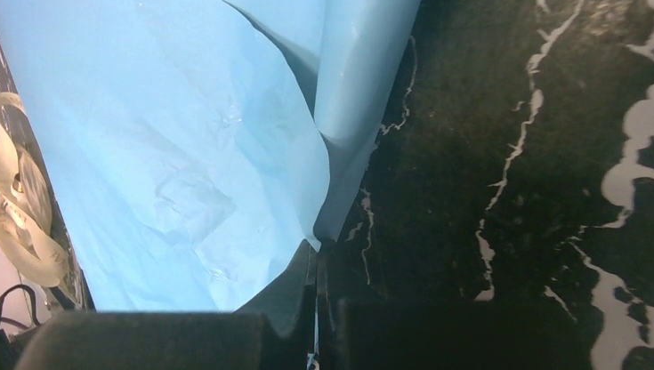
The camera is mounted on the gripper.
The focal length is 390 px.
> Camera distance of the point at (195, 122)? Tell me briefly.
Estimated at 18.9 centimeters.
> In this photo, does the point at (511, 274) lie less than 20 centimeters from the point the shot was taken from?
yes
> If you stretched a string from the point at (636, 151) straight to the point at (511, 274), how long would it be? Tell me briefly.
About 4.5 centimeters, straight-line.
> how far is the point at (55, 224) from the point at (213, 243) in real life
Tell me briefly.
About 34.2 centimeters apart.
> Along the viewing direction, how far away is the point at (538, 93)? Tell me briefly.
It's roughly 9.7 centimeters from the lens.
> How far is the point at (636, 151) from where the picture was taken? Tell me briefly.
Its depth is about 8.7 centimeters.
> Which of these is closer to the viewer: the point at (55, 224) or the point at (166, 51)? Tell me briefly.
The point at (166, 51) is closer to the camera.
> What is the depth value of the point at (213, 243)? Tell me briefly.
20.0 centimeters, roughly.
